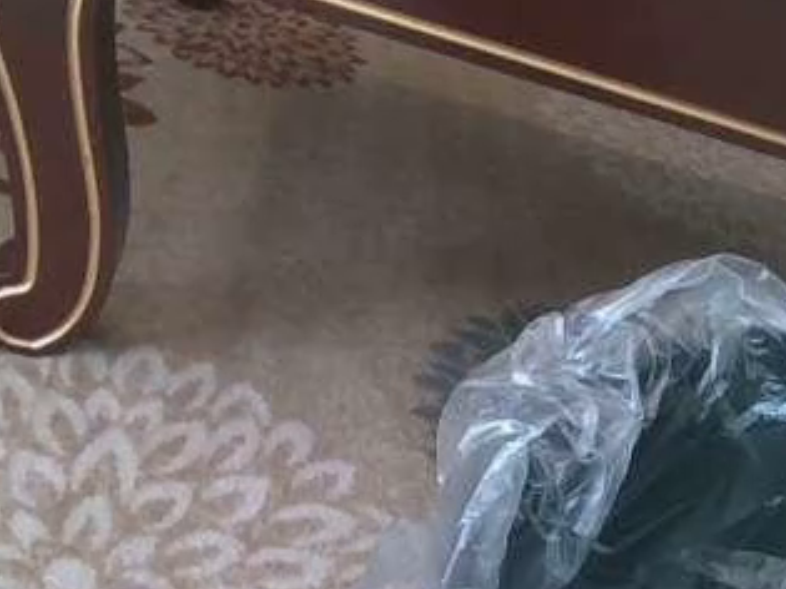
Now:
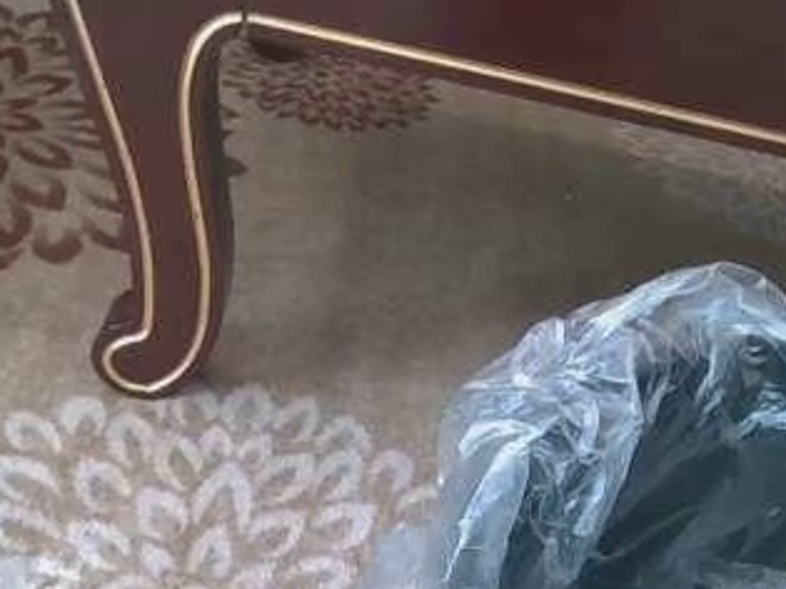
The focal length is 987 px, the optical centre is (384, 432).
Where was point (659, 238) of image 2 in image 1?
[582, 218]
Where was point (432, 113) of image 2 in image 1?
[358, 74]
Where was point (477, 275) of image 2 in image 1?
[393, 245]
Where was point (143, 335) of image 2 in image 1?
[26, 287]
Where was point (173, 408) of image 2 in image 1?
[59, 366]
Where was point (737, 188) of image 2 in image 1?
[662, 173]
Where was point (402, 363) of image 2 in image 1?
[309, 331]
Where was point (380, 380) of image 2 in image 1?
[284, 348]
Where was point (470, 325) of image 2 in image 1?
[382, 296]
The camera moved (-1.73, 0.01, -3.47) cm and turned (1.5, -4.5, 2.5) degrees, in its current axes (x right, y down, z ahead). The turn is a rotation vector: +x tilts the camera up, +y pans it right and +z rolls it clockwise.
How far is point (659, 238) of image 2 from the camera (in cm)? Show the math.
Match in image 1: (582, 218)
Lens distortion: small
Corrected for the turn = (582, 218) rotated by (-1.5, 4.5, -2.5) degrees = (654, 231)
Shift in y = 231 - 238 = -7 px, too small to triangulate
Depth ~ 112.9 cm
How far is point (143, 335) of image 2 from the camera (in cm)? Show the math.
Match in image 1: (26, 287)
Lens distortion: small
Corrected for the turn = (26, 287) rotated by (-1.5, 4.5, -2.5) degrees = (107, 330)
Shift in x = 107 - 143 = -36 px
Pixels from centre = 107 - 384 = -277 px
Depth = (focal length * move right - pixels from centre * move ahead) / shift = (987 * (-1.73) - (-277) * (-3.47)) / (-36) = (-1707.51 - 961.19) / (-36) = -2668.7 / (-36) = 74.1 cm
